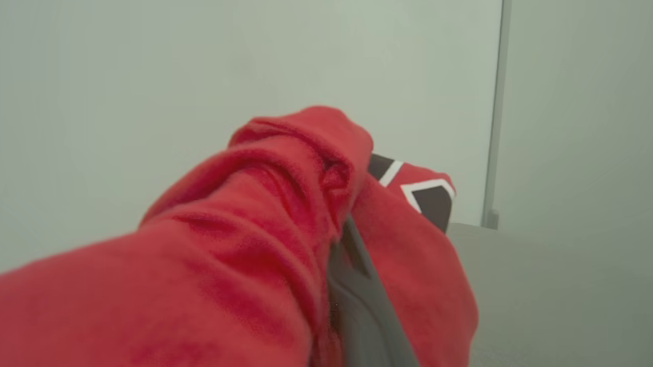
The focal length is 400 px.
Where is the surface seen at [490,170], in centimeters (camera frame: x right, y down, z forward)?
(54.5, -4.2, 129.0)

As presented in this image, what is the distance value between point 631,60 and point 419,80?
0.52 metres

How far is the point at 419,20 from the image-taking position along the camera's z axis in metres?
0.91

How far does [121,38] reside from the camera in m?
0.52

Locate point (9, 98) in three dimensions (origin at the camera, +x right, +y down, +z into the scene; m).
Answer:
(-0.368, -0.099, 0.446)

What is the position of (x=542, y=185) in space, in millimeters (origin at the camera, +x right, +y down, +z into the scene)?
(626, 7, 1112)

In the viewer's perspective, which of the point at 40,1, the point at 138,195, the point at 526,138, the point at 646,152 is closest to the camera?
the point at 40,1

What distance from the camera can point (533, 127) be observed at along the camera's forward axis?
1.19m

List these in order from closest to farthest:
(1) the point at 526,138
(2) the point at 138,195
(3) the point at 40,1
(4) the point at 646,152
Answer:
(3) the point at 40,1, (2) the point at 138,195, (4) the point at 646,152, (1) the point at 526,138

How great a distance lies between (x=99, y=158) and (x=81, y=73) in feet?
0.36

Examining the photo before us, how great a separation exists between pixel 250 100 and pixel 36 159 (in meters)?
0.32

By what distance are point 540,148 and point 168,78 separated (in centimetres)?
103.9

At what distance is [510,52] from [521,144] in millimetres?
288

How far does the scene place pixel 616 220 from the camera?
975mm

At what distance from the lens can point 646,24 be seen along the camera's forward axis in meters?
0.91

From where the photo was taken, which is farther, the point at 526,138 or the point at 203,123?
the point at 526,138

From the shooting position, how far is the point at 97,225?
1.761 feet

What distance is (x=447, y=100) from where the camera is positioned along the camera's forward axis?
1089 millimetres

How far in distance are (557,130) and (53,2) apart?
3.913ft

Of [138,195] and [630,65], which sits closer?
[138,195]

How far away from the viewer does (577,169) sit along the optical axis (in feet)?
3.46

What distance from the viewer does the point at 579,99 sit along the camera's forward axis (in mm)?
1059

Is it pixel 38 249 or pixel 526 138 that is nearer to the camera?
pixel 38 249
